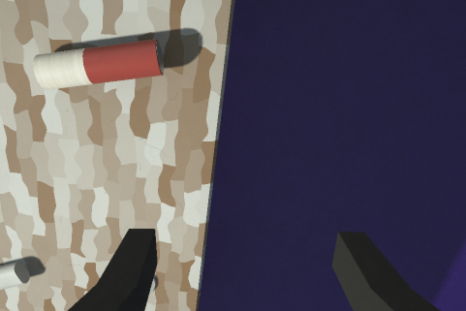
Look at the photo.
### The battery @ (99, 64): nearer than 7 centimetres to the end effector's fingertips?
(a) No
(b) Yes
(a) No

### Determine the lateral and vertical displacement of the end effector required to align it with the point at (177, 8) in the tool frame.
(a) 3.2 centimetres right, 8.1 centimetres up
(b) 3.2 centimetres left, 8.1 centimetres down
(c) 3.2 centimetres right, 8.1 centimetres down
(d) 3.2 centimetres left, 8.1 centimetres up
(d) 3.2 centimetres left, 8.1 centimetres up

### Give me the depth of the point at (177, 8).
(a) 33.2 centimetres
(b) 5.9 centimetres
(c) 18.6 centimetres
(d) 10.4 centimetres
(c) 18.6 centimetres

